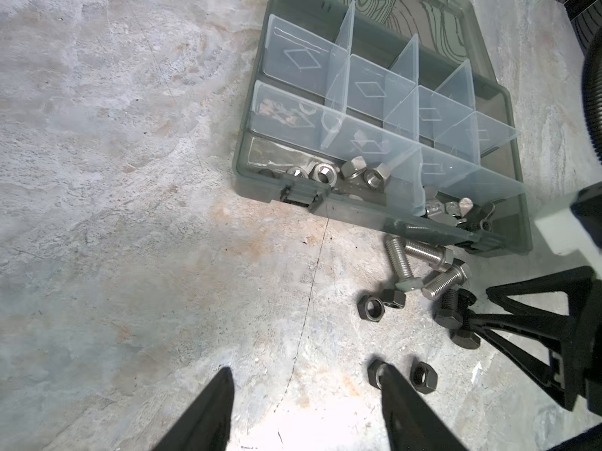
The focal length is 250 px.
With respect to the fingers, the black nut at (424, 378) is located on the right.
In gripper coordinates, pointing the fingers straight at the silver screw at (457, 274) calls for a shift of 0.153 meters to the right and 0.062 meters down.
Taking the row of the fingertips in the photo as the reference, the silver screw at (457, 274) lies above it.
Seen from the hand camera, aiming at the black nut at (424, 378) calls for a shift down.
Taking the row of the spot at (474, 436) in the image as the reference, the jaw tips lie above it.
